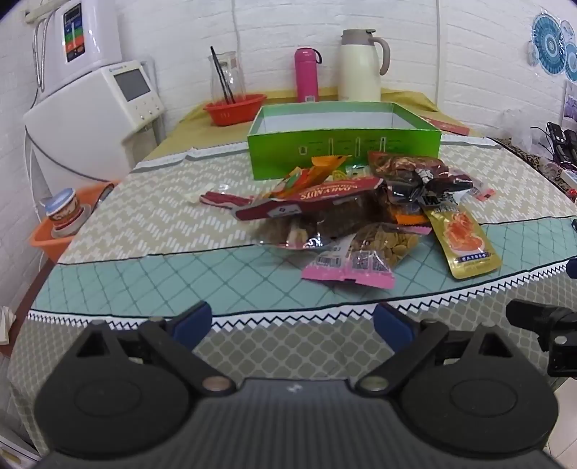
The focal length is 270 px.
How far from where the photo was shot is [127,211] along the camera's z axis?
0.350 m

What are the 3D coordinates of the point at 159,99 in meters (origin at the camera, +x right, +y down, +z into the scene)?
(-0.451, -0.461, 0.708)

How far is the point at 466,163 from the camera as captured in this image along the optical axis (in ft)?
1.316

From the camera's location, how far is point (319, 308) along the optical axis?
0.203 metres

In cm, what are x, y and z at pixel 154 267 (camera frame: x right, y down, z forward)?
(-14.9, 2.9, 25.2)

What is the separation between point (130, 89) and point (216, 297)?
706 mm

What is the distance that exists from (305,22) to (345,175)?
65.3 centimetres

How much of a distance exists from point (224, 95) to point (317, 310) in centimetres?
67.8

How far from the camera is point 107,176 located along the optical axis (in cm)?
64.1

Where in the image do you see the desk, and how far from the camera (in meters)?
[151, 224], 0.314 meters

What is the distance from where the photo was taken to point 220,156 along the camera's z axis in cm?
47.5

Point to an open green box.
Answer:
(343, 151)

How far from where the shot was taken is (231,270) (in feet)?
0.797

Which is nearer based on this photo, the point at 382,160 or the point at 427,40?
the point at 382,160

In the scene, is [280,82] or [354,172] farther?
[280,82]

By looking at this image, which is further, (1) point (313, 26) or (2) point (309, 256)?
(1) point (313, 26)

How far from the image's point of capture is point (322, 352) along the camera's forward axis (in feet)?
0.564

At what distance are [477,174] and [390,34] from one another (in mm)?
617

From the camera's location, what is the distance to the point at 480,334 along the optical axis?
0.232 feet
